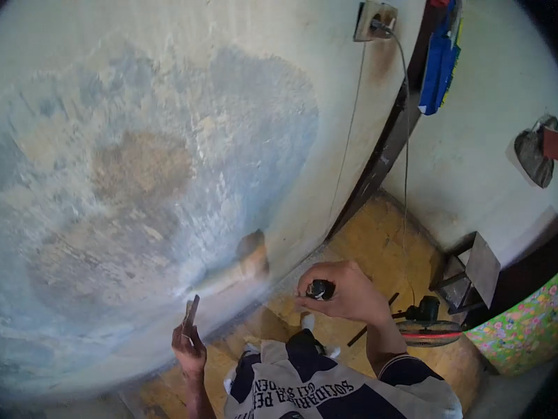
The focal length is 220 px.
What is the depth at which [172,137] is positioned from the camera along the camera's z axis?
18.6 cm

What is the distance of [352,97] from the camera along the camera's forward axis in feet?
1.280

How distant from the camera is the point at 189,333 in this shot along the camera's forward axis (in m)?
0.366

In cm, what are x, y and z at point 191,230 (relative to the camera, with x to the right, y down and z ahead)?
(-13.9, 3.3, 32.1)

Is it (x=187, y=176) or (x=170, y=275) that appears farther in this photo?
(x=170, y=275)

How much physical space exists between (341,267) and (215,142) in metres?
0.220

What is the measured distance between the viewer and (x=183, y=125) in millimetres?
187

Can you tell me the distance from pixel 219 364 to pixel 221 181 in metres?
1.513

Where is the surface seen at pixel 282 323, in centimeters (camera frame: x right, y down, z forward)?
(3.3, 81.5, 138.7)

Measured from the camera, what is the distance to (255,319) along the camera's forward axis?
1.368 m

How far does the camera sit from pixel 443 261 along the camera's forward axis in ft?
4.975

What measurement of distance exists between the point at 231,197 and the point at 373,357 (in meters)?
0.438

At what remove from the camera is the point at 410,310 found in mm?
1012

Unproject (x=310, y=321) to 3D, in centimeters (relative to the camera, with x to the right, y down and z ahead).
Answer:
(23.4, 79.6, 136.9)

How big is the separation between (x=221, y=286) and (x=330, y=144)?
1.727 ft

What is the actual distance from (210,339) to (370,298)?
1.387 metres

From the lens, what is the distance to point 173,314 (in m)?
0.511

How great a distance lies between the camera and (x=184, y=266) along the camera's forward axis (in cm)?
37.7

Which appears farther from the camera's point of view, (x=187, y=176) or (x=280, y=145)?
(x=280, y=145)

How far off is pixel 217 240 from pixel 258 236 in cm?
16.0
